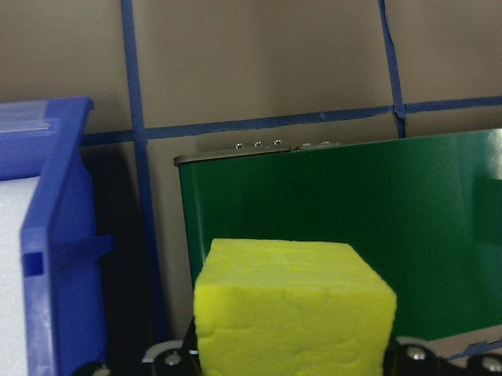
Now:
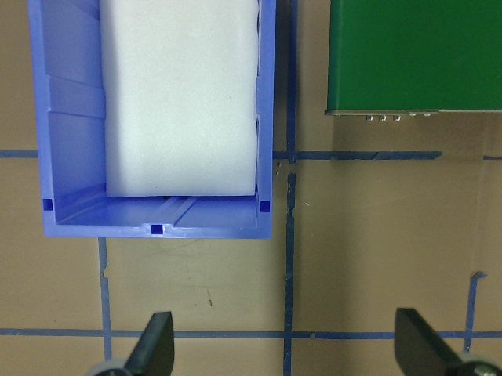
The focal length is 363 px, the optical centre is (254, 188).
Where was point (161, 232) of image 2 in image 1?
out of view
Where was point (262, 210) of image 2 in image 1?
out of view
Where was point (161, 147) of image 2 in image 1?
out of view
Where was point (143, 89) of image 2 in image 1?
out of view
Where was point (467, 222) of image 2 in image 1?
out of view
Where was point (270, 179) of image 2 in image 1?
out of view
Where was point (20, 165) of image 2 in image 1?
out of view
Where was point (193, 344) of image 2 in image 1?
out of view
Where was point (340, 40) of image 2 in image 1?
hidden
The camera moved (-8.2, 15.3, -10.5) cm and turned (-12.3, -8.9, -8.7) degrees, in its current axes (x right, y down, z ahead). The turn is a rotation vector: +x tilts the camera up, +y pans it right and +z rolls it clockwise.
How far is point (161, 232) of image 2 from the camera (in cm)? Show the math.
In image 1: out of view, so can't triangulate
Depth by eye: about 31.7 cm
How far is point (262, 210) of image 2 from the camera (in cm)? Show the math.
In image 1: out of view, so can't triangulate
Depth by eye: about 31.8 cm
